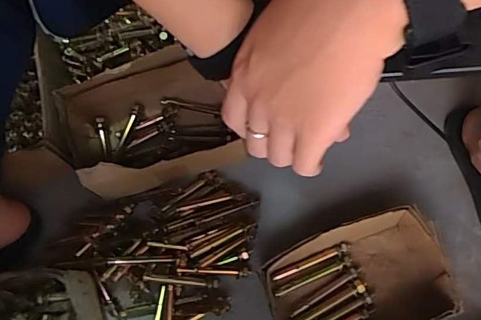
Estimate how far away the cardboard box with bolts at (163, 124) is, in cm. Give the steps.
Opposite edges: (57, 147), (221, 85)
Physical size ~ 24.4 cm
Apparent size = sqrt((221 - 57)**2 + (147 - 85)**2) = 175 px
Focal length ~ 440 px
Depth = focal length * physical size / apparent size = 440 * 24.4 / 175 = 61.3 cm
